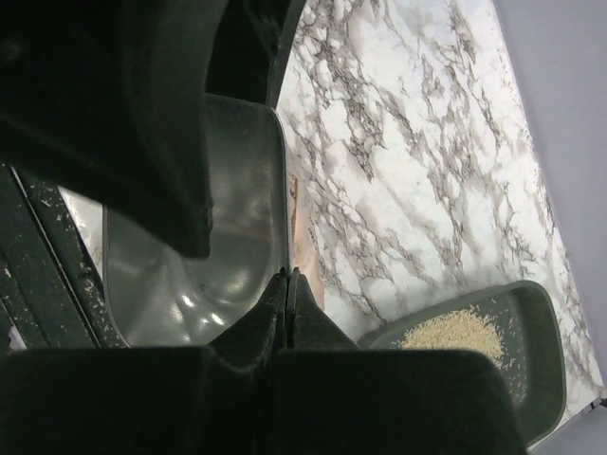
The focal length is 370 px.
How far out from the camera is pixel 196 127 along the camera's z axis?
0.254 feet

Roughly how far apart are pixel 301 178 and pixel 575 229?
509mm

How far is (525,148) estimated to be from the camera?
64.5cm

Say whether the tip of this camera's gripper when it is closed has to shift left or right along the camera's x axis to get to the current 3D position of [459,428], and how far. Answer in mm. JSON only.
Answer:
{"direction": "right", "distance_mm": 19}

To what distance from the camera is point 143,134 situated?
67 mm

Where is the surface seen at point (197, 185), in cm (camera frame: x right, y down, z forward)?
(-2.7, -1.1, 9.3)

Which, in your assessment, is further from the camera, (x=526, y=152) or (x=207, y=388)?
(x=526, y=152)

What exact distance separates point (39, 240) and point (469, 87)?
649 mm

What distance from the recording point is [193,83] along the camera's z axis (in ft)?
0.217

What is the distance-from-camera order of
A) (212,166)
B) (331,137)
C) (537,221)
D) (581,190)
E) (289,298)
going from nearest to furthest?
(289,298), (212,166), (331,137), (581,190), (537,221)

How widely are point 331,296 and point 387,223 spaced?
138 millimetres

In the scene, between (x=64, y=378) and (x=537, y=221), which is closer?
(x=64, y=378)

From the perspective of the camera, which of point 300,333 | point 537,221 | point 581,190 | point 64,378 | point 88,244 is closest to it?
point 64,378

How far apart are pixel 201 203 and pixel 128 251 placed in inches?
2.68

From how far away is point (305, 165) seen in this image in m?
0.516

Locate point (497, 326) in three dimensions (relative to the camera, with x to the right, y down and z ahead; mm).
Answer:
(323, 164, 623)

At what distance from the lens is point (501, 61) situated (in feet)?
2.051

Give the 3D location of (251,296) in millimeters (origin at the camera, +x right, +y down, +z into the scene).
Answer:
(-26, 31, 176)

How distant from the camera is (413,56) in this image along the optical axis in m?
0.569

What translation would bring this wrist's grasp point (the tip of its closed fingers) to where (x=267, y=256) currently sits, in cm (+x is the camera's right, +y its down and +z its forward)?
(-1.1, -0.8, 1.7)

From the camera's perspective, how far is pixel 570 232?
2.177 ft

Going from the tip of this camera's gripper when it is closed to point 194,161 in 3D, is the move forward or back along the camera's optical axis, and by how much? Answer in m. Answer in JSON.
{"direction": "back", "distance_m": 0.063}

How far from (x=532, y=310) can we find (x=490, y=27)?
476 millimetres

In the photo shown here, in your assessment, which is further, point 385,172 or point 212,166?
point 385,172

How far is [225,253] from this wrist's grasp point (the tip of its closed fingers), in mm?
37

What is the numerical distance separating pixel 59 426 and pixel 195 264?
0.145 m

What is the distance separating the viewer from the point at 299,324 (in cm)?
9.1
